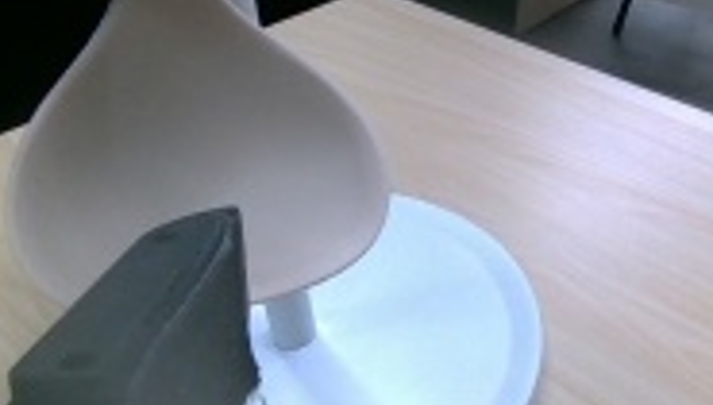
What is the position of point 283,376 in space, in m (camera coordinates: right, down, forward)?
(-0.029, 0.070, 0.343)

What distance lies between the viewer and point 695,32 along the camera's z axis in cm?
192.0

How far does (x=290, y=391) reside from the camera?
0.336m

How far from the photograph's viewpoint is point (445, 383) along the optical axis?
327 mm

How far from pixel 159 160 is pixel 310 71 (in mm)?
43

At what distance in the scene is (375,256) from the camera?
39.8 centimetres

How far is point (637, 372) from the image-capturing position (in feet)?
1.093

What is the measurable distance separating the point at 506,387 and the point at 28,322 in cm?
22.5

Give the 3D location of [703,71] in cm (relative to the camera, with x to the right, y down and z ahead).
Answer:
(76.6, -29.0, 177.7)

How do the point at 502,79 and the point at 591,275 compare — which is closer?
the point at 591,275

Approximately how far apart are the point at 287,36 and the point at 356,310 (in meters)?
0.320

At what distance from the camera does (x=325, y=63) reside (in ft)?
1.930

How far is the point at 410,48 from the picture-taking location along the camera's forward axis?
59.6cm

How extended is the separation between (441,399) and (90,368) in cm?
26.7

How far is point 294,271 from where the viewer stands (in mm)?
201

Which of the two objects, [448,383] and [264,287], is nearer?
[264,287]

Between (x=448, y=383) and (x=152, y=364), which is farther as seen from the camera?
(x=448, y=383)
